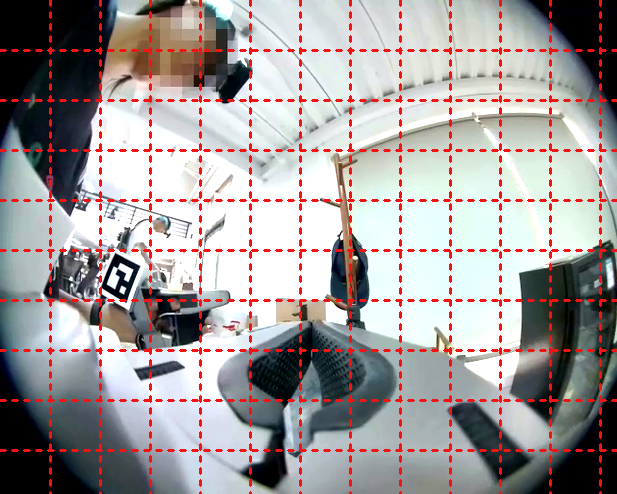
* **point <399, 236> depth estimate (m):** 1.15
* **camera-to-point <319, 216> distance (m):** 1.50
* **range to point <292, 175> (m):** 1.90
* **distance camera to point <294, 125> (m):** 1.59
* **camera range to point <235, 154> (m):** 1.81
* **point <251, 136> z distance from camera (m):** 1.67
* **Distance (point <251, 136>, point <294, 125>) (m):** 0.63
